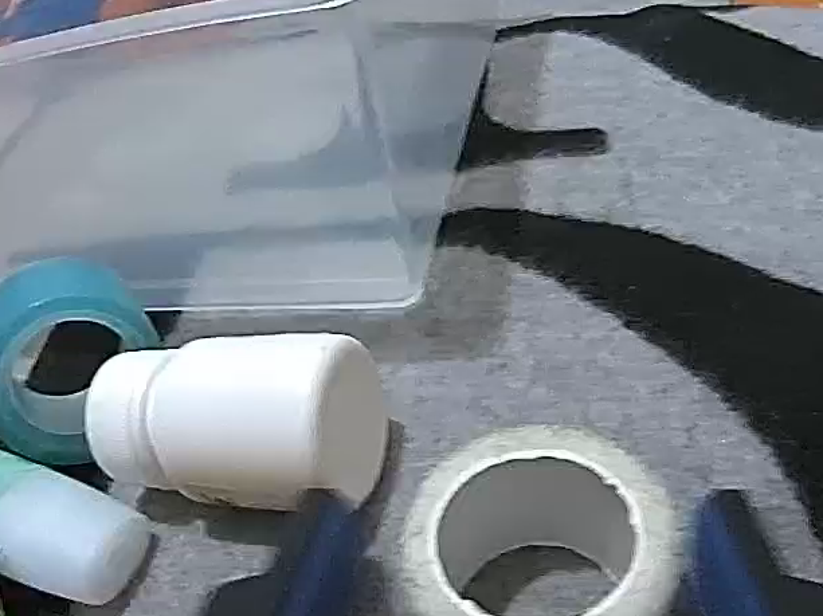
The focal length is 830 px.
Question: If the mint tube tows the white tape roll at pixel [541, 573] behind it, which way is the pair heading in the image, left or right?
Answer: Left

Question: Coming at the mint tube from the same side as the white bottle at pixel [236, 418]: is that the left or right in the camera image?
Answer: Right

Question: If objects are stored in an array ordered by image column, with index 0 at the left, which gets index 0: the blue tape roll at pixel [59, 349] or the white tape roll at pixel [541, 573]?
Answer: The blue tape roll

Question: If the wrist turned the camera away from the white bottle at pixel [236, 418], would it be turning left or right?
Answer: Right

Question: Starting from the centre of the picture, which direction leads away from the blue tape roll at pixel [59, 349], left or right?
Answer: Right

